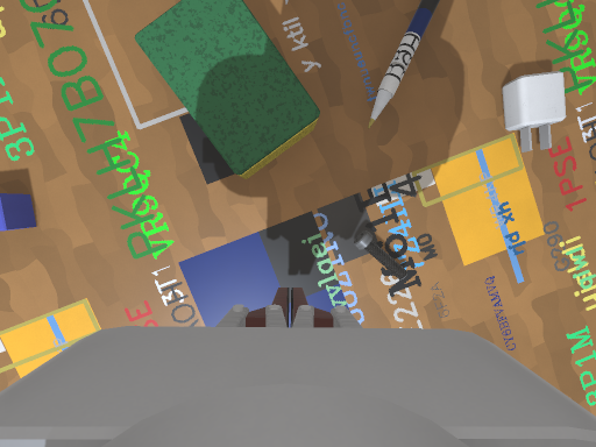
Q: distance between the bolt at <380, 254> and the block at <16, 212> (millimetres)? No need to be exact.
about 219 mm
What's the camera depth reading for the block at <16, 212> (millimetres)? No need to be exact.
about 165 mm
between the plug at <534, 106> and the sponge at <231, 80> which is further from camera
the plug
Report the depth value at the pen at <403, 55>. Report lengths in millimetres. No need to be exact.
about 170 mm
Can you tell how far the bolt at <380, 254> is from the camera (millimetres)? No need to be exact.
about 179 mm
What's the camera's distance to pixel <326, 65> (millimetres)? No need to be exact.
about 178 mm
